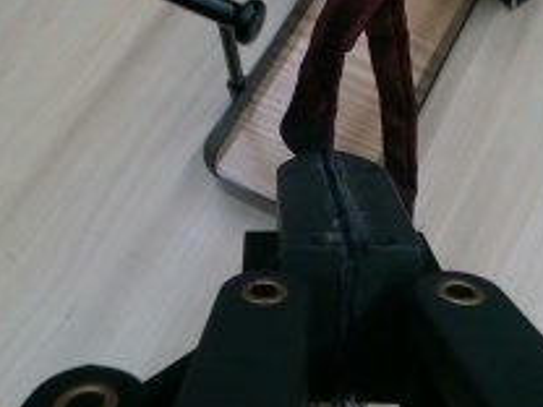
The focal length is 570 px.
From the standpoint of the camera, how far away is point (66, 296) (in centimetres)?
32.6

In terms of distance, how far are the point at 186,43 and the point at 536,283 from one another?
25.9 cm

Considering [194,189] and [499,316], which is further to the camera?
[194,189]

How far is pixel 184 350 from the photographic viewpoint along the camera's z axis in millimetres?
311

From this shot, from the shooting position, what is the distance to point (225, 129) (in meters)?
0.332

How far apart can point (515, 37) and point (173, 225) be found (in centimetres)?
24.5

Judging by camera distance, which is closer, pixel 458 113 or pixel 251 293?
pixel 251 293

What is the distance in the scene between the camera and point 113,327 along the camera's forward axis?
12.53 inches

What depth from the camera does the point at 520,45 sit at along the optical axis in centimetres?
35.1

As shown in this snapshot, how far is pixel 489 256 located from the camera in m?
0.312

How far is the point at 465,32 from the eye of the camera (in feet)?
1.174

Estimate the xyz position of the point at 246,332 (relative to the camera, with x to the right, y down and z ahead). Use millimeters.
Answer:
(-3, 15, 67)

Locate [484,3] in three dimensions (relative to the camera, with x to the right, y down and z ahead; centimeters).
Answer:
(14.0, -13.2, 36.3)

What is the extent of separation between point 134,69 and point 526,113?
0.816 ft

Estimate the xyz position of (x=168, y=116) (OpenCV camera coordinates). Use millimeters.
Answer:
(-65, -56, 357)

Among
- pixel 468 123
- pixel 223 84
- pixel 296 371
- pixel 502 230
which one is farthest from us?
pixel 223 84

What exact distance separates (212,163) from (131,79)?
0.094m

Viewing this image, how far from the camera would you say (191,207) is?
33.6 cm

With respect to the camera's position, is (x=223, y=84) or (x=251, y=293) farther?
(x=223, y=84)

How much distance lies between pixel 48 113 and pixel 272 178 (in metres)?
0.156

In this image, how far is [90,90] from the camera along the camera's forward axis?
0.368 meters

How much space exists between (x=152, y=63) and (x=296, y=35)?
3.80 inches

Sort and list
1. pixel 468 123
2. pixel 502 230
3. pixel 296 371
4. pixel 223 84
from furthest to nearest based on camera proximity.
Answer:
1. pixel 223 84
2. pixel 468 123
3. pixel 502 230
4. pixel 296 371
